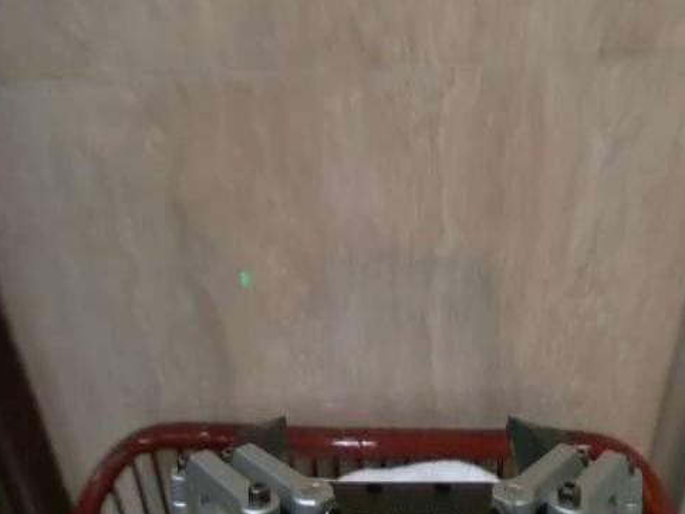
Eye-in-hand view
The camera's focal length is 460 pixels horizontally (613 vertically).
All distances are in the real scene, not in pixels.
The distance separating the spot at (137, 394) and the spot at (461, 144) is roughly 11.1 inches.
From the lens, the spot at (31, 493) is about 15.0 inches away.
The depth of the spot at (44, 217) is 12.9 inches.
